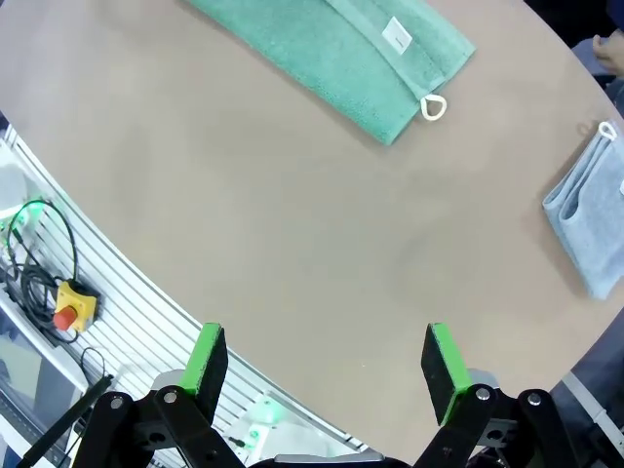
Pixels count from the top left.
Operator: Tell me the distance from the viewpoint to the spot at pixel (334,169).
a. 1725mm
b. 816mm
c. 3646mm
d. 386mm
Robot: d
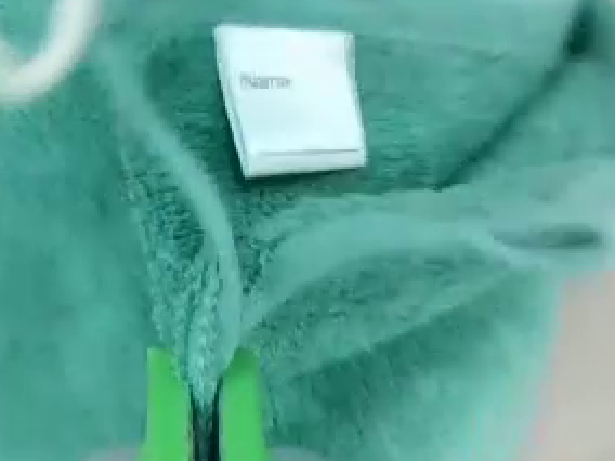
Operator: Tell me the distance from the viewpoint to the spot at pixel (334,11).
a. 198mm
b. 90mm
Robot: a
